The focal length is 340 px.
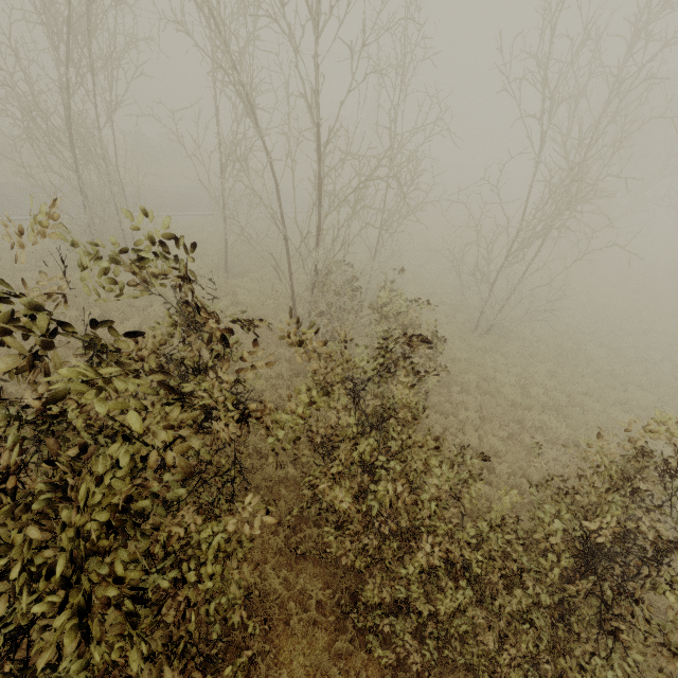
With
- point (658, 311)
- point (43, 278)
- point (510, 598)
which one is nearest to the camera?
point (43, 278)

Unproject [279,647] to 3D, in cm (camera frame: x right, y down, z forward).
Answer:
(-94, 484, 532)

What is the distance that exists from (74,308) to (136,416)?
1297cm

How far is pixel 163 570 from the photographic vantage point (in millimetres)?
3539

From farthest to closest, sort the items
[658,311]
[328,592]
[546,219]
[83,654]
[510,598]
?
[658,311] > [546,219] > [328,592] > [510,598] > [83,654]

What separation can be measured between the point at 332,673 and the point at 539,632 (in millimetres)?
3079

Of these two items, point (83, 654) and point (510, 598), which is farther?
point (510, 598)

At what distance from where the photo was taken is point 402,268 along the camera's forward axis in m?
9.11

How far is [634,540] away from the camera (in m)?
4.12

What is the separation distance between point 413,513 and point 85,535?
11.6 feet

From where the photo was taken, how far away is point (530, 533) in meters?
5.09

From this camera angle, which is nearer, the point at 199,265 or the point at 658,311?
the point at 199,265

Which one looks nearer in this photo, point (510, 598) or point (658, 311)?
point (510, 598)

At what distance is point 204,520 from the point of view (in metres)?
3.62

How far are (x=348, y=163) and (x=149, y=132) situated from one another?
114ft

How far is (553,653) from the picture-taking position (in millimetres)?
4293

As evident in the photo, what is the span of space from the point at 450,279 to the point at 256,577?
1691 cm
